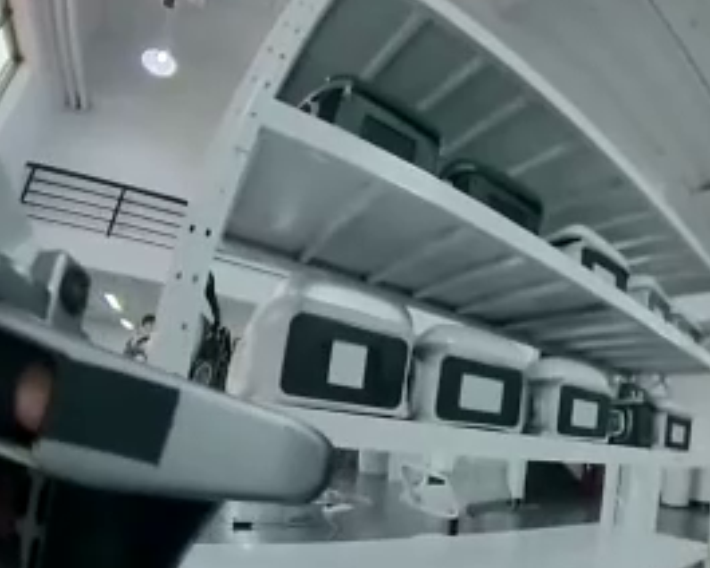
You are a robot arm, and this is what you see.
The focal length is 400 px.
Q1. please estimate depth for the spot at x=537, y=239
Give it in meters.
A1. Estimated at 0.824 m.

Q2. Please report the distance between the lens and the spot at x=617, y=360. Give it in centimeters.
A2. That's 150.6 cm.

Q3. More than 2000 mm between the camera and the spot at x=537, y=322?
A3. no

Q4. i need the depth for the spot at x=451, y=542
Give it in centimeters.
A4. Depth: 116.7 cm.

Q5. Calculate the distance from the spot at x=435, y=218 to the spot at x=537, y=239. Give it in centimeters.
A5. 22.5 cm or so.

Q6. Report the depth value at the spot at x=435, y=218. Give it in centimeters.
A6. Depth: 80.1 cm.

